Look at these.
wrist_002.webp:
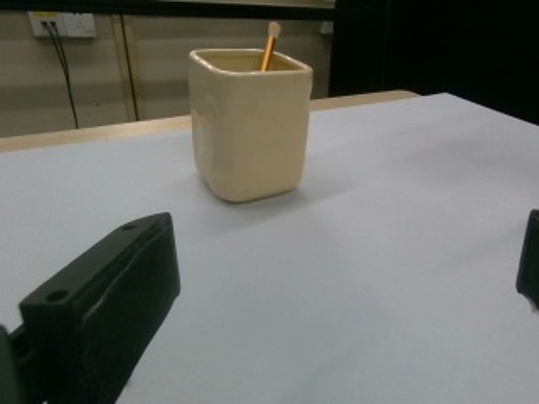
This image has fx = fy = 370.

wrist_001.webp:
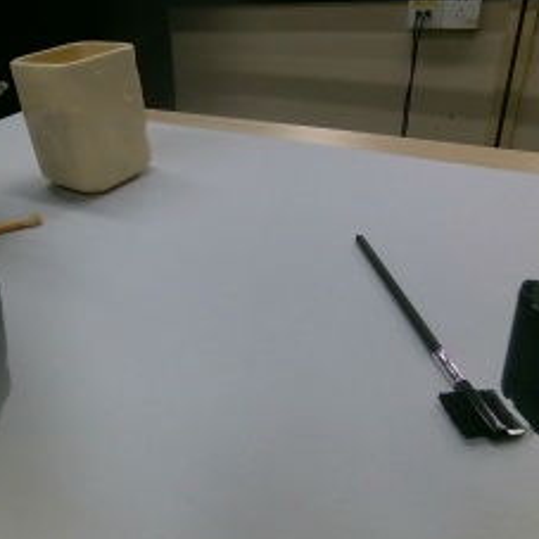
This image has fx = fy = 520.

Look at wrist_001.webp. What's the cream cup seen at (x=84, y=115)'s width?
100 millimeters

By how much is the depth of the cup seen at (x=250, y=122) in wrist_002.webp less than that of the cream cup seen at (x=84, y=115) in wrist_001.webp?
133 millimeters

